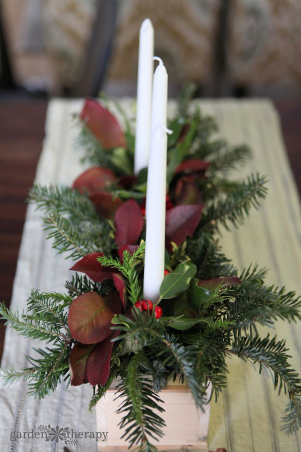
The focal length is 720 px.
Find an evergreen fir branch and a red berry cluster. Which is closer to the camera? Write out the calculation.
Evergreen fir branch: at (64, 203), depth ≈ 97.1 cm
Red berry cluster: at (149, 307), depth ≈ 78.5 cm
Compare the depths: 78.5 < 97.1
Answer: red berry cluster
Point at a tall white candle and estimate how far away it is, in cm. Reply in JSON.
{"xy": [155, 215], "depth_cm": 74.8}
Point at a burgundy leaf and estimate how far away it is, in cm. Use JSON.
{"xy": [100, 361], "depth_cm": 75.7}
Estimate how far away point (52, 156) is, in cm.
131.3
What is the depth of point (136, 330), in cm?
73.5
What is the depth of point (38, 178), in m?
1.254
